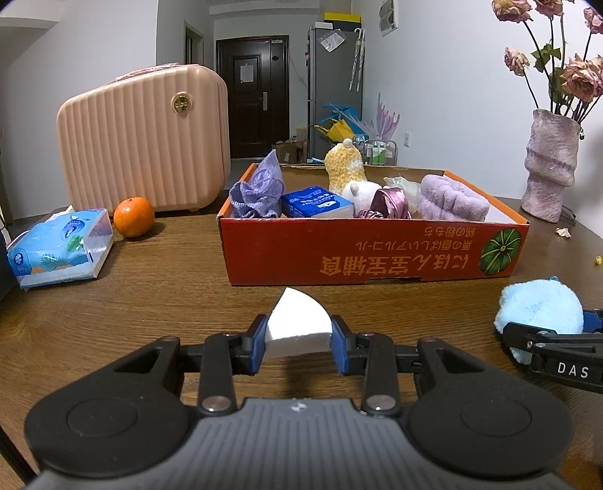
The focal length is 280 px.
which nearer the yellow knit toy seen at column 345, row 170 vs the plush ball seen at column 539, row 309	The plush ball
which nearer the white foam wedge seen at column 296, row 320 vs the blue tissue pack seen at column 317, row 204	The white foam wedge
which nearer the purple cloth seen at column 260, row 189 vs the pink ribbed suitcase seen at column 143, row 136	The purple cloth
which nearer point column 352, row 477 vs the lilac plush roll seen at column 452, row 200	Point column 352, row 477
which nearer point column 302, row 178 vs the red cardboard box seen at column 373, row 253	The red cardboard box seen at column 373, row 253
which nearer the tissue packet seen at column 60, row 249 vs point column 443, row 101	The tissue packet seen at column 60, row 249
